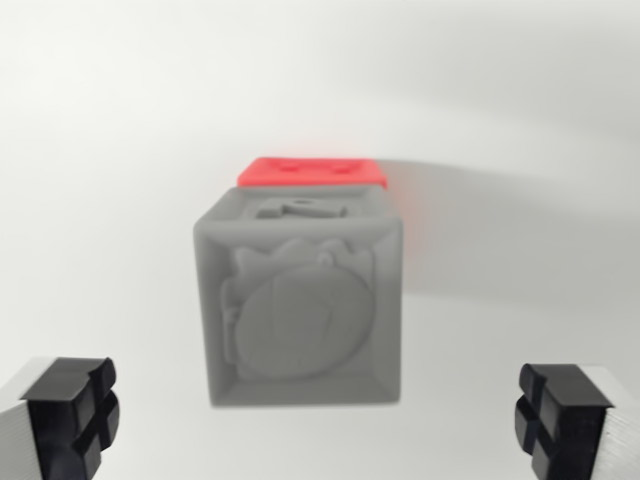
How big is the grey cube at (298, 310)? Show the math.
Physical size ≈ 7.0 cm
Endpoints: (297, 187), (300, 403)
Size in the image = √((300 - 297)² + (403 - 187)²) = 216 px
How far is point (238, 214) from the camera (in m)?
0.143
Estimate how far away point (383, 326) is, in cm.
13.9
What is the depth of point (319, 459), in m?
0.274
